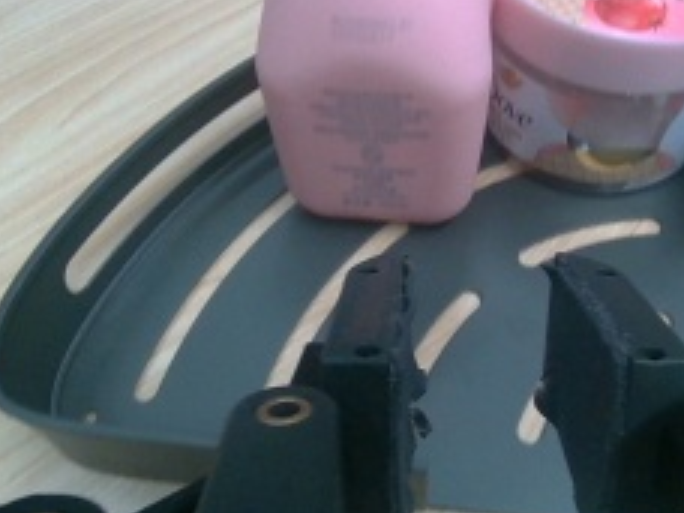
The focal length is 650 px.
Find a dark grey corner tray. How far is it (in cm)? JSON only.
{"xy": [97, 379], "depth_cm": 20.9}
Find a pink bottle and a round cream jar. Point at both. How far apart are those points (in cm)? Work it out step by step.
Pink bottle: pixel (376, 70), depth ≈ 17.7 cm
Round cream jar: pixel (625, 52), depth ≈ 19.4 cm
Offset in the image plane ≈ 7.4 cm
Depth offset = 19.4 - 17.7 = 1.7 cm
Straight-line distance = √(offset in the image plane² + depth offset²) = √(7.4² + 1.7²) = 7.6 cm
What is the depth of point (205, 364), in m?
0.21
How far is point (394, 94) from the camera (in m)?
0.18
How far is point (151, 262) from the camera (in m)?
0.23
